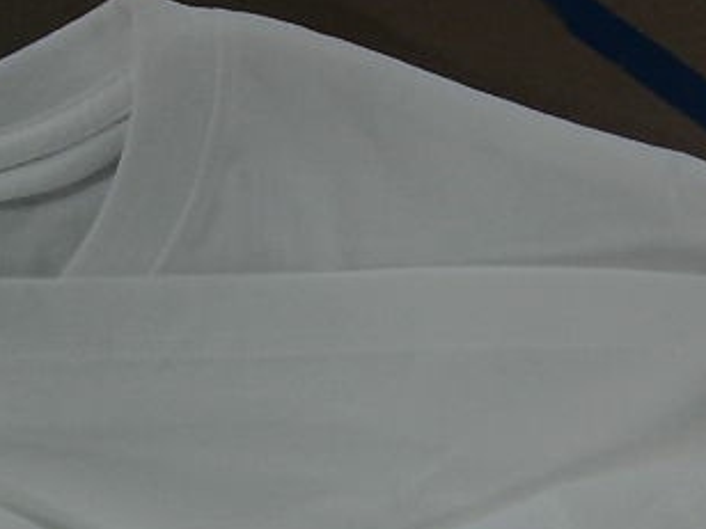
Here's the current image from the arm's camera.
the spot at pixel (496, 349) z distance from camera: 26.9 centimetres.
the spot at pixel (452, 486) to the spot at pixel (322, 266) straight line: 6.5 centimetres.
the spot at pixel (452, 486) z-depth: 27.3 centimetres.
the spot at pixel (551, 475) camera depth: 27.2 centimetres.
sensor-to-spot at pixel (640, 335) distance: 26.9 centimetres.
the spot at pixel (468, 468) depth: 27.2 centimetres.
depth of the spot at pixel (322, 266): 26.9 centimetres.
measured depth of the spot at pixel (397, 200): 26.7 centimetres.
